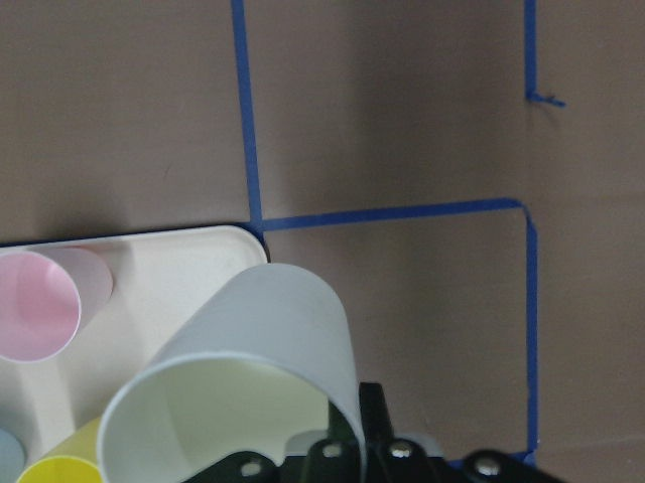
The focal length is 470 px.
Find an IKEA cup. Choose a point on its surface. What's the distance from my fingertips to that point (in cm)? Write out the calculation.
Where the fingertips would meet: at (361, 410), depth ~ 16.0 cm
IKEA cup: at (54, 289), depth ~ 38.1 cm
Forward = object depth - fingertip depth = 38.1 - 16.0 = 22.1 cm
Right of the fingertips ~ -23.3 cm
Down from the fingertips ~ -2.0 cm
Straight-line distance = sqrt(forward**2 + right**2 + down**2) = sqrt(22.1**2 + (-23.3)**2 + (-2.0)**2) = 32.2 cm
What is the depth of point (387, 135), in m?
0.403
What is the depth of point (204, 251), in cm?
39.5
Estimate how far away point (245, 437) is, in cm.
17.1
